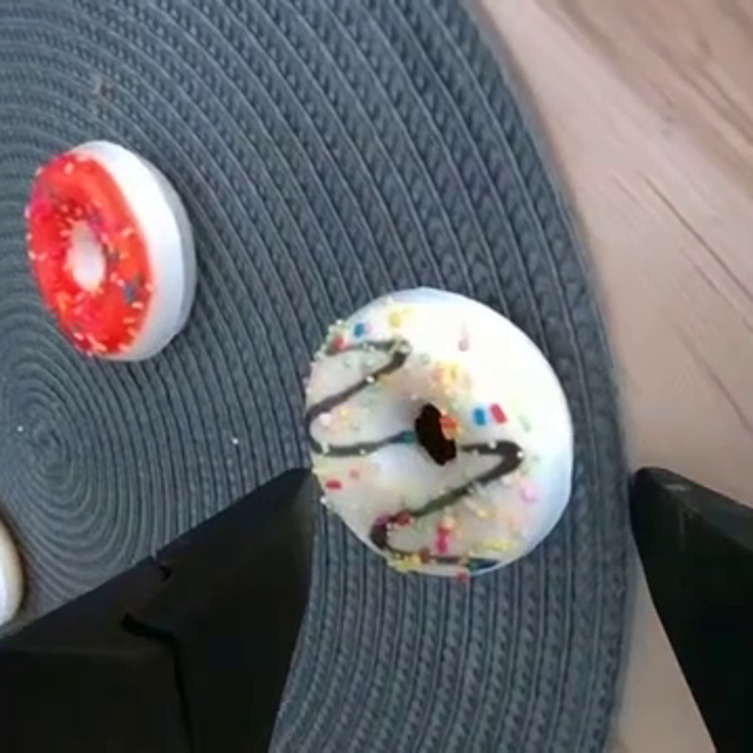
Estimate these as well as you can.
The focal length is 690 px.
What vertical correction in the tool frame aligns the tool tip with the cream donut located at 440,431 (inches)?
Answer:
up: 0.4 inches
How much do the fingers need to go left or right to get in line with the cream donut located at 440,431 (inches)?
Answer:
left: 0.3 inches
